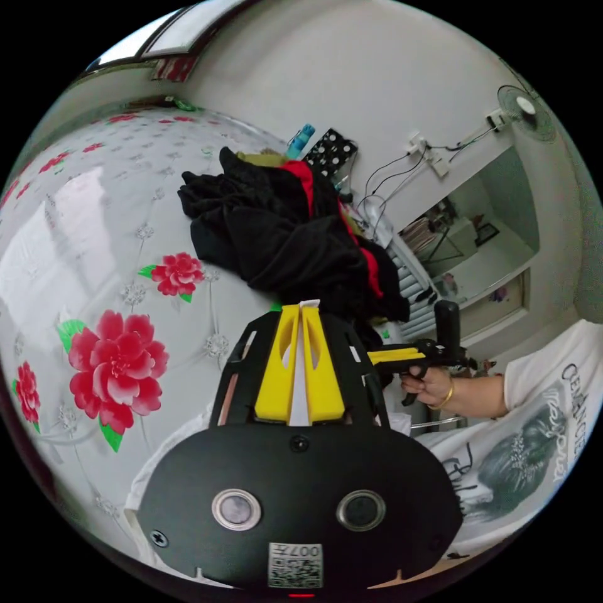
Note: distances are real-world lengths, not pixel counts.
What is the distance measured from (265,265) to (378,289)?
413mm

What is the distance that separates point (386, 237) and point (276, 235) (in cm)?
125.6

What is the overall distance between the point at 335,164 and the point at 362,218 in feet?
1.459

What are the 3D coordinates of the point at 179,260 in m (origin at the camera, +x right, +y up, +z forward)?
(-0.240, 0.089, 0.287)

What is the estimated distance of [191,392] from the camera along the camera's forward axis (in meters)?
0.211

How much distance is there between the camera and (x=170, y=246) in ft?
0.941

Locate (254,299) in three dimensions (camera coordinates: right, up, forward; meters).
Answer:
(-0.099, 0.016, 0.353)

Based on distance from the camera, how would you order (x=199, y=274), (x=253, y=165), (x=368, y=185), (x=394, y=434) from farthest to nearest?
(x=368, y=185)
(x=253, y=165)
(x=199, y=274)
(x=394, y=434)

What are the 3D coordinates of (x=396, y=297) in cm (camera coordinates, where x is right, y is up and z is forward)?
(36.6, 3.8, 63.8)

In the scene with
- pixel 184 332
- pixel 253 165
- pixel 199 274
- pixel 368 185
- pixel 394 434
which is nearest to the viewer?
pixel 394 434

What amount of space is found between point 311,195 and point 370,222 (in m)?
0.939

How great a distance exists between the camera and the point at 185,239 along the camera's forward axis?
0.314 m

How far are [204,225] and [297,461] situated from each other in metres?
0.412

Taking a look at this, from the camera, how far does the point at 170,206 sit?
321 millimetres

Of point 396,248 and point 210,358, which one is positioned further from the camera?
point 396,248

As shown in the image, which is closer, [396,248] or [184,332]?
[184,332]

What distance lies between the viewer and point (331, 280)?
1.244ft

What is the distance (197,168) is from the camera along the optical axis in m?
0.434

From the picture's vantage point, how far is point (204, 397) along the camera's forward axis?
0.714 ft

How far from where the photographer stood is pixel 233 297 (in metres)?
0.327

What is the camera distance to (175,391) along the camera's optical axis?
0.647 feet

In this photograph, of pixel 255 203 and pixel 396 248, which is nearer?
pixel 255 203

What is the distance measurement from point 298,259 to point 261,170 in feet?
1.122
